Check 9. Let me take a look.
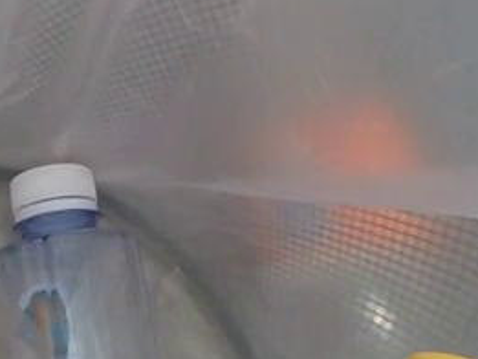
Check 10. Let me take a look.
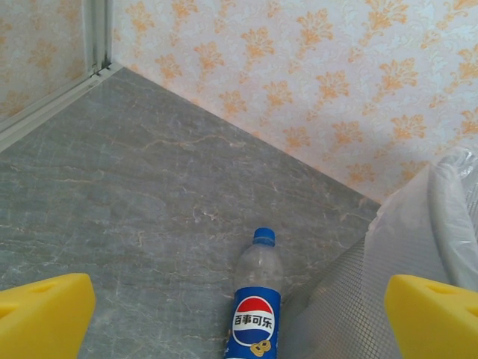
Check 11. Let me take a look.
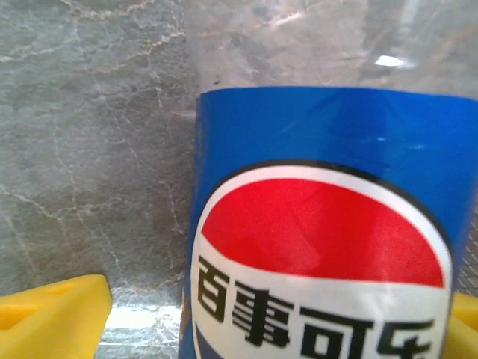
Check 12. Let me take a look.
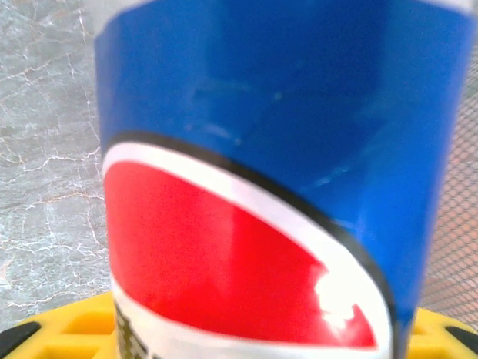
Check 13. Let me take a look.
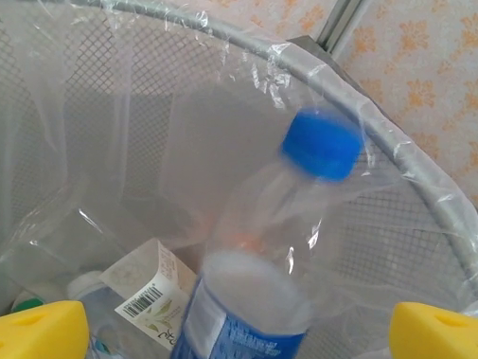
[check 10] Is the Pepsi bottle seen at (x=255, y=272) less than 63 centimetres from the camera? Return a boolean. True
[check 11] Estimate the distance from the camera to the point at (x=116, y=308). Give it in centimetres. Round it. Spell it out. Ten centimetres.
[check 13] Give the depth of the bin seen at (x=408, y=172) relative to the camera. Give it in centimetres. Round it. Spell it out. Fifteen centimetres.
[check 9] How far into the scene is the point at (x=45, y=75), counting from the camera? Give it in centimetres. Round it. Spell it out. Twenty-one centimetres.
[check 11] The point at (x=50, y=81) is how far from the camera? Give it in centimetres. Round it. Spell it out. Eight centimetres.
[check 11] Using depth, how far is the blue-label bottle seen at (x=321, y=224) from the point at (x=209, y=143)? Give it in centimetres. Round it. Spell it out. Three centimetres.
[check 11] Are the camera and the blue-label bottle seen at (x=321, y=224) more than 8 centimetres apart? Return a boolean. False
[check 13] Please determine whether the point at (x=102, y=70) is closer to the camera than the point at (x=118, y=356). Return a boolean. True
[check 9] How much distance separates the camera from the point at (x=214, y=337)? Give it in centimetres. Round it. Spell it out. Twenty-nine centimetres.
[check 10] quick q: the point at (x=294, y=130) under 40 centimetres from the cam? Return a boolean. False
